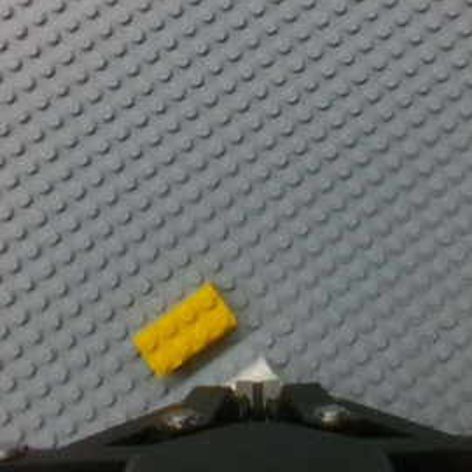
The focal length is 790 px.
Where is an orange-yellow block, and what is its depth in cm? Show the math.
Location: (198, 322)
Edge pixels: (145, 359), (222, 303)
Span in pixels = √((222 - 145)² + (359 - 303)²) = 95 px
Actual span ≈ 3.2 cm
Distance = focal length · actual span / span in pixels = 790 · 3.2 / 95 = 26.6 cm
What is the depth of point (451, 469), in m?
0.130
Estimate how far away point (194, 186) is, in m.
0.274
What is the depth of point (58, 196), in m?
0.272
